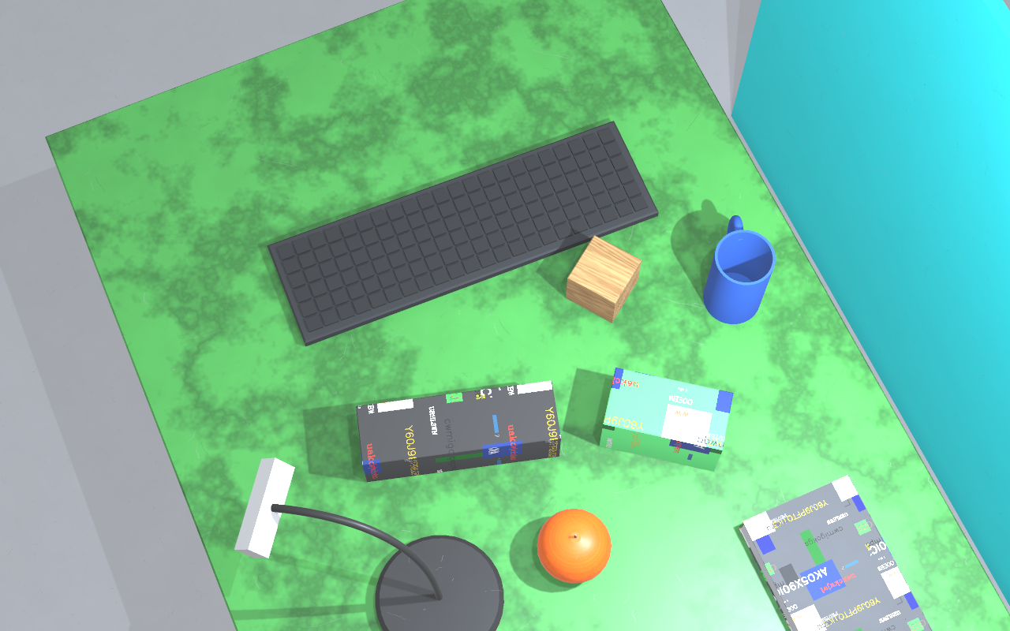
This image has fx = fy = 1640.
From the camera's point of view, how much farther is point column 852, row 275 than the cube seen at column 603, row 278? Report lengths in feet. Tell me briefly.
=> Roughly 2.4 feet farther from the camera.
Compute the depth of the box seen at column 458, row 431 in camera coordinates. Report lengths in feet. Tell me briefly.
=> Depth: 5.7 feet.
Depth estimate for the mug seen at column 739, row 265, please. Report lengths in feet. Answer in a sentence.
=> It's roughly 6.1 feet from the lens.
